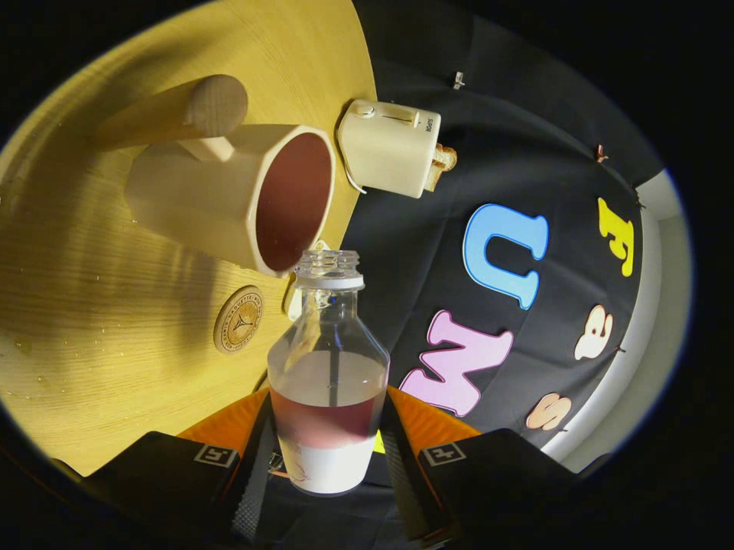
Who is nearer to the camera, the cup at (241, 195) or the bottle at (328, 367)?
the cup
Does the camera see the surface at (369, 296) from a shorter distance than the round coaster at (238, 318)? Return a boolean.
false
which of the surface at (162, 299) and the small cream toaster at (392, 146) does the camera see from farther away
the small cream toaster at (392, 146)
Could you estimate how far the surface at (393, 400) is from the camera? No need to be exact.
12 cm
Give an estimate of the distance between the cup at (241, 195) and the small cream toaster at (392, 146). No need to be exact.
34 cm
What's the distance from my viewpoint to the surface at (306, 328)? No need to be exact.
11 cm
